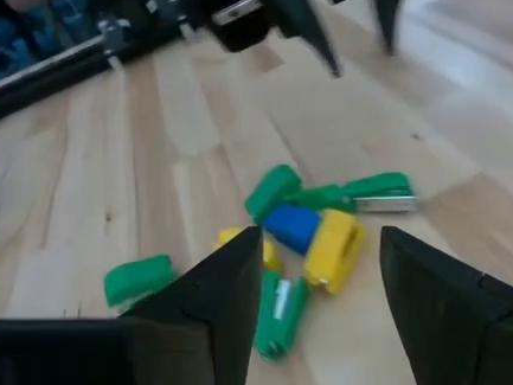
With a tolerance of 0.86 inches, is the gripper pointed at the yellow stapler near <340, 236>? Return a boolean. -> false
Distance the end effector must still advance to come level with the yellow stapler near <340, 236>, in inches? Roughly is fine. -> about 3 inches
